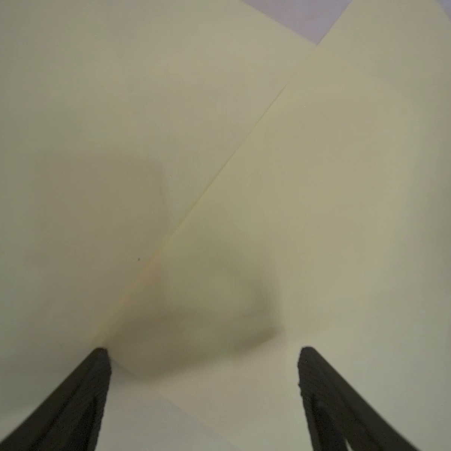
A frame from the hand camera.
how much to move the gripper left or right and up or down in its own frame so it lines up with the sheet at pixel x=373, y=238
You'd move 7.5 centimeters to the right and 3.0 centimeters up.
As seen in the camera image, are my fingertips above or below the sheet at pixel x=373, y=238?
In the camera image, the fingertips are below the sheet at pixel x=373, y=238.
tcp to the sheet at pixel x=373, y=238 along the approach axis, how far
The sheet at pixel x=373, y=238: 3.5 centimeters.
